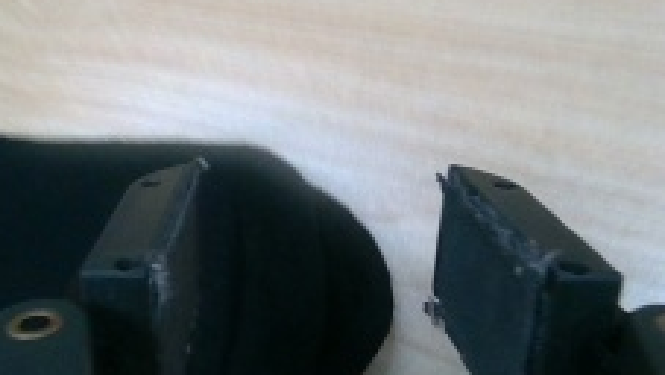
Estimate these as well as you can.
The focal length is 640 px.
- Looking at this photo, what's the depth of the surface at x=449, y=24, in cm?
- 18 cm
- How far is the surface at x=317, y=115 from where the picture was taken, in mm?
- 174 mm
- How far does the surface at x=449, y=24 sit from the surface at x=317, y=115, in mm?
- 46 mm
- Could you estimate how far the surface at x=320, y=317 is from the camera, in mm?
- 129 mm
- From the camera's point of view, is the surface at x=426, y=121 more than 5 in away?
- yes
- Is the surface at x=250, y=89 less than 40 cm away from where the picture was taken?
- yes
